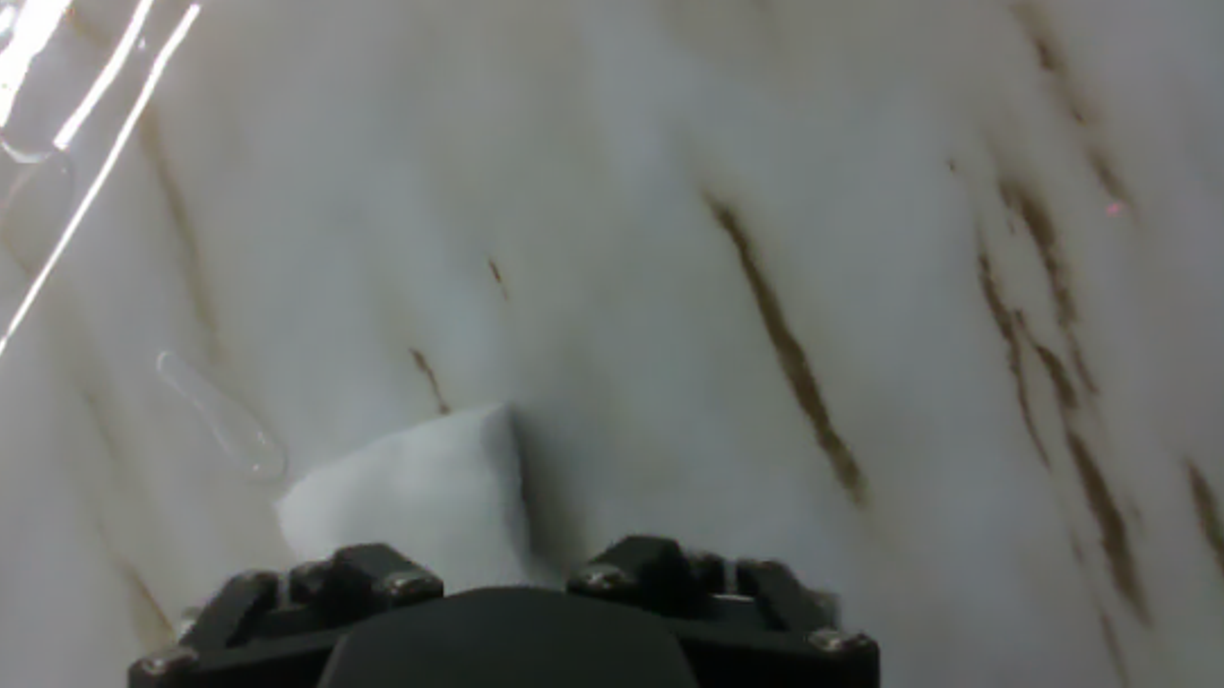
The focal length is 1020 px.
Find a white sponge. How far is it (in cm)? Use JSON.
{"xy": [417, 494], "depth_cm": 27.5}
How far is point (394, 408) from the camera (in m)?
0.30
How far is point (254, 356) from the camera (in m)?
0.30
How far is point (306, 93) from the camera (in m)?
0.31
